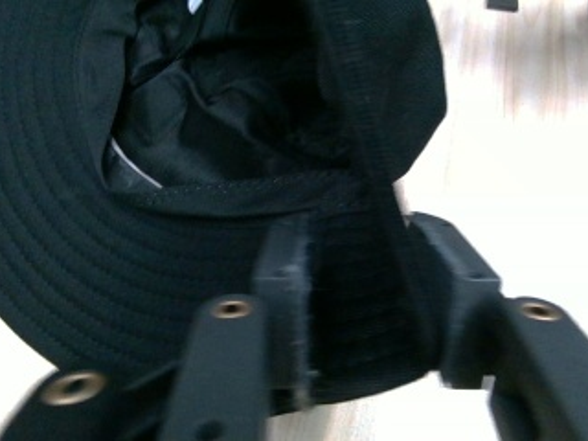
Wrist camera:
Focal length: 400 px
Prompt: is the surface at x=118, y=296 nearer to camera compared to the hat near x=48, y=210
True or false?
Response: True

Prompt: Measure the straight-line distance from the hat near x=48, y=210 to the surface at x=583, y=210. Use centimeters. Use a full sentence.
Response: As the crow flies, the hat near x=48, y=210 to the surface at x=583, y=210 is 24.5 cm.

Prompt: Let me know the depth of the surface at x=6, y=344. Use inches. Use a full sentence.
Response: From the lens, the surface at x=6, y=344 is about 6.3 in away.

